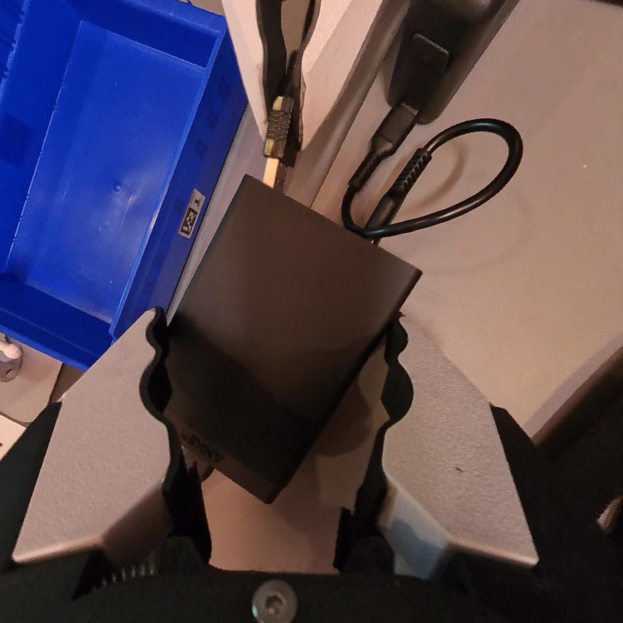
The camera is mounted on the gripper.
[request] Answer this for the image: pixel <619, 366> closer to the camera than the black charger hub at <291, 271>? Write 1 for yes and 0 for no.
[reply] 0
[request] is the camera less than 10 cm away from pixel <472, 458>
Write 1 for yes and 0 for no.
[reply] 1
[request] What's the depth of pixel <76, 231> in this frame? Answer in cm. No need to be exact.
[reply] 36 cm
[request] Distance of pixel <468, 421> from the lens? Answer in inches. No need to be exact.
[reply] 3 in
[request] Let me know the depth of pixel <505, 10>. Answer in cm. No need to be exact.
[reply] 10 cm
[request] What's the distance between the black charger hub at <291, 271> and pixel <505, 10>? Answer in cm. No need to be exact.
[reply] 8 cm
